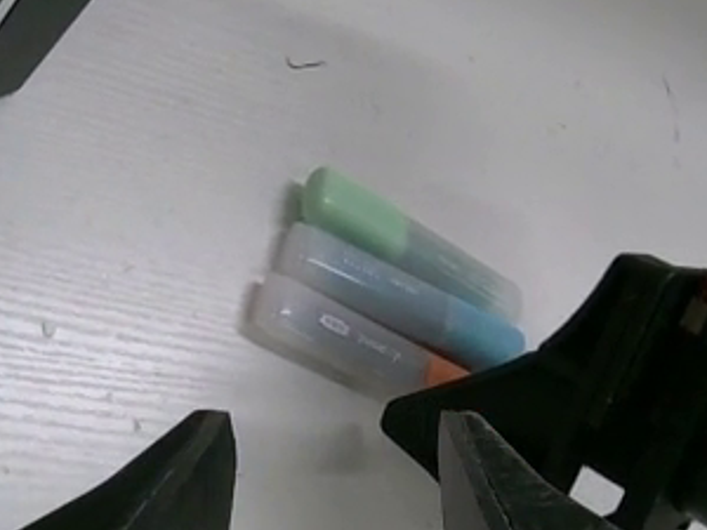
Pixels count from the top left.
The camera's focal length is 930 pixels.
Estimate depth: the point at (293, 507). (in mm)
317

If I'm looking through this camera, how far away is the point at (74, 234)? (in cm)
29.9

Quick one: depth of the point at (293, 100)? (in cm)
37.8

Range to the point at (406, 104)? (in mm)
420

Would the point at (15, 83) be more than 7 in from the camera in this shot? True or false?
true

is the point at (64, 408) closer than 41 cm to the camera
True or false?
true

